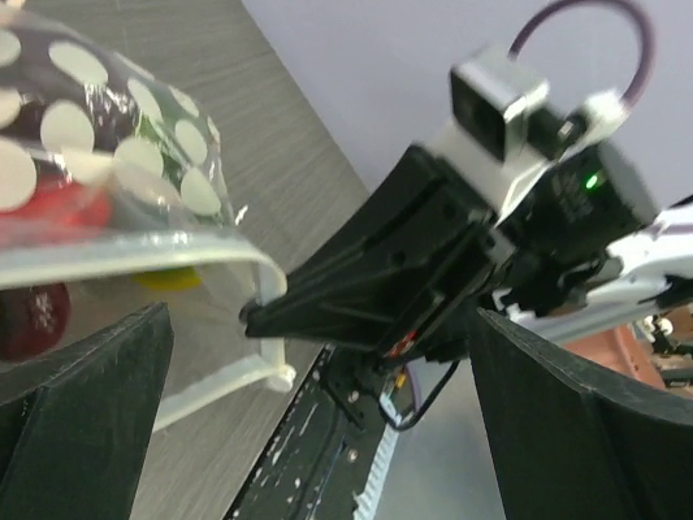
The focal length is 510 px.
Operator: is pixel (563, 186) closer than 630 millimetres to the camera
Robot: yes
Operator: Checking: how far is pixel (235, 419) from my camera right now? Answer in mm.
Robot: 384 millimetres
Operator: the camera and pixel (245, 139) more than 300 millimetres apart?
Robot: yes
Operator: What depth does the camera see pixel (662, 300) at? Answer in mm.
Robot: 518 millimetres
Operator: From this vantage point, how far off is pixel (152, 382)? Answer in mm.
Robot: 131 millimetres
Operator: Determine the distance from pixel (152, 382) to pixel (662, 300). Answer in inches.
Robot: 21.0 inches
